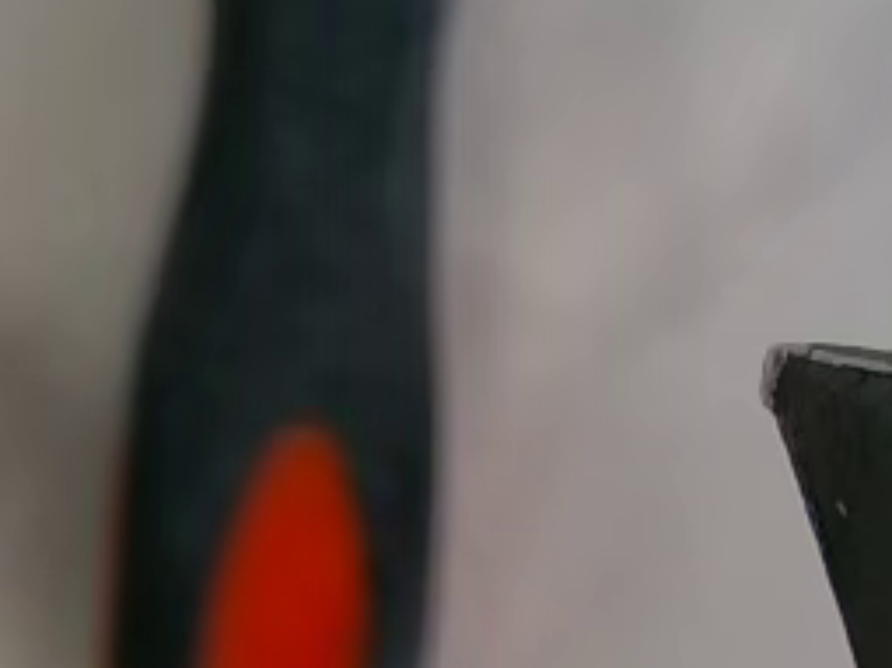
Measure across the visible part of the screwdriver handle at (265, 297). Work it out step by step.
True span: about 2.2 cm
Endpoints: (156, 288), (431, 313)
Apparent span = sqrt((431 - 156)^2 + (313 - 288)^2) = 276 px
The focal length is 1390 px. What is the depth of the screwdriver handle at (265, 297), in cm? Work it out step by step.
Depth = focal length * true span / apparent span = 1390 * 2.2 / 276 = 11.1 cm
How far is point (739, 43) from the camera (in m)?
0.122
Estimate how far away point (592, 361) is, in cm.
12.1
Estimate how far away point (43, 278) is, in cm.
11.4
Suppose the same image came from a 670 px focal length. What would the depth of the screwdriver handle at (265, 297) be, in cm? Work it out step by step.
Depth = focal length * true span / apparent span = 670 * 2.2 / 276 = 5.3 cm
